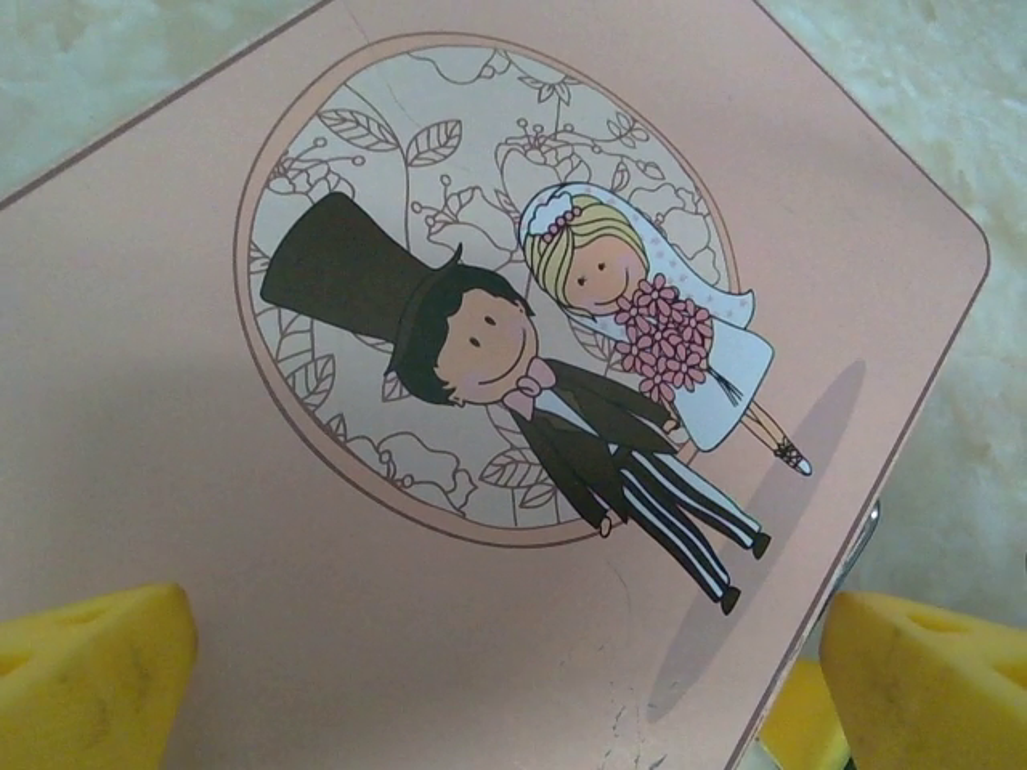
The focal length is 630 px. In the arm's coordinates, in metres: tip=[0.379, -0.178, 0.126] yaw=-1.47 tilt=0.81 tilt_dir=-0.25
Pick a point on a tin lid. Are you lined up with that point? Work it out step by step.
Tin lid: at (241, 530)
Going straight down, the gripper lands at: (457, 611)
Error right in the image ≈ -0.040 m
Error up in the image ≈ 0.014 m
Image right, in the arm's axes = (cos(yaw), sin(yaw)) = (cos(-1.47), sin(-1.47)) = (0.101, -0.995)
Image up, in the arm's axes = (-sin(yaw), cos(yaw)) = (0.995, 0.101)
Move = error right × image right + error up × image up = -0.040 × (0.101, -0.995) + 0.014 × (0.995, 0.101) = (0.010, 0.041) m
Goal = tip + move = (0.379, -0.178) + (0.010, 0.041) = (0.389, -0.137) m
Distance to move = √(0.010² + 0.041²) = 0.042 m
Lined up (within 0.02 m)? 0.042 ≥ 0.02, so no
